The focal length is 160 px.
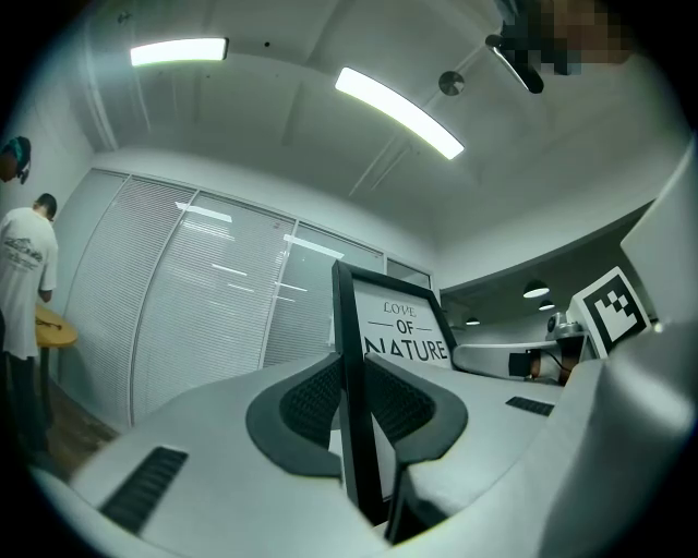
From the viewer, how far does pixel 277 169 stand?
5.600 ft

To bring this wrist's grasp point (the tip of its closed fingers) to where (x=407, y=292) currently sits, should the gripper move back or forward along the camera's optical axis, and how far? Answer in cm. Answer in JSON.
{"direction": "forward", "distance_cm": 6.0}

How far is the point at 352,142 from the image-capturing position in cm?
186.1

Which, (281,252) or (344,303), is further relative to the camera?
(281,252)

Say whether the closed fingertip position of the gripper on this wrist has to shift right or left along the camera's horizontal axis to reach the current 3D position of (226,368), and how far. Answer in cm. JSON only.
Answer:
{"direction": "left", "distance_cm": 93.4}

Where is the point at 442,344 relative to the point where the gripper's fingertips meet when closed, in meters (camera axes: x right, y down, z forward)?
(0.091, 0.022, 0.044)

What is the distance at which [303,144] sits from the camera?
1885mm

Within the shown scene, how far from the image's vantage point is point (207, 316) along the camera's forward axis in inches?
39.92

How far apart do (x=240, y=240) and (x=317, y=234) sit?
0.76 metres

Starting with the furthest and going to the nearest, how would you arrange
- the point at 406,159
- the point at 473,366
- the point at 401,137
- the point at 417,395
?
the point at 406,159, the point at 401,137, the point at 473,366, the point at 417,395

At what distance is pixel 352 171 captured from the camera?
223.8 centimetres

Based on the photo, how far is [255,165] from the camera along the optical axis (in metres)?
1.58

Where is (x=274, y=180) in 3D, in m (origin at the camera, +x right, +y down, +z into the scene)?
(-0.865, -1.083, 1.648)

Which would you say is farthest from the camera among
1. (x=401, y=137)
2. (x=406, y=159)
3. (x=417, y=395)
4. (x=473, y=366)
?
(x=406, y=159)

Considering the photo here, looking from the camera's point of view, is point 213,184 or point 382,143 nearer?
point 213,184

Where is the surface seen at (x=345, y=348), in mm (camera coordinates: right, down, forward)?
(-3, 52, 109)

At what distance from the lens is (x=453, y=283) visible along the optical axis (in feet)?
7.23

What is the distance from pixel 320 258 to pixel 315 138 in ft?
5.54

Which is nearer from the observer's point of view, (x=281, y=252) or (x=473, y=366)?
(x=473, y=366)

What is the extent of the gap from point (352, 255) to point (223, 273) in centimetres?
128.3

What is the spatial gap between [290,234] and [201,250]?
0.83 meters

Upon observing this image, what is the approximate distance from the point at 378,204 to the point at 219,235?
2079 mm

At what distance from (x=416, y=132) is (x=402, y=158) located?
40.40 inches

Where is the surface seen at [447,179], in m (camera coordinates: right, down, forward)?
(1.540, -1.497, 2.151)

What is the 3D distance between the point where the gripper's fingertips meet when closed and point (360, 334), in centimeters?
1.5

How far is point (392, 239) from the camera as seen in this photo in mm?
2243

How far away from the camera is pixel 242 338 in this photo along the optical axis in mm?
1097
